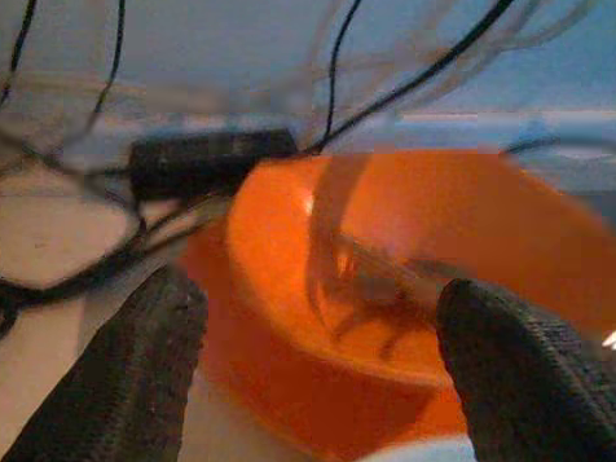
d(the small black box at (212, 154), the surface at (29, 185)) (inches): 6.4
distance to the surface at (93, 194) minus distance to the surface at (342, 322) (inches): 5.1
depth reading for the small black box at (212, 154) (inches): 16.9
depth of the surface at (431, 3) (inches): 16.4
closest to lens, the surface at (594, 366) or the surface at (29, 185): surface at (594, 366)
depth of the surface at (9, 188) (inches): 17.2
